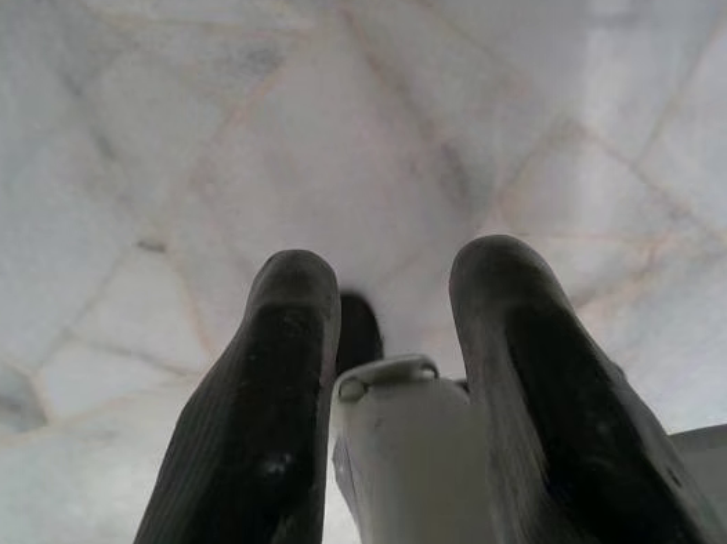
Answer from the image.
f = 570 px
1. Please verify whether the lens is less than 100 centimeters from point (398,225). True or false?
True.
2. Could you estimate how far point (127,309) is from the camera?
Around 64.3 centimeters.
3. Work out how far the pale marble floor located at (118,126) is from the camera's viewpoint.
It's roughly 64.5 centimeters from the lens.
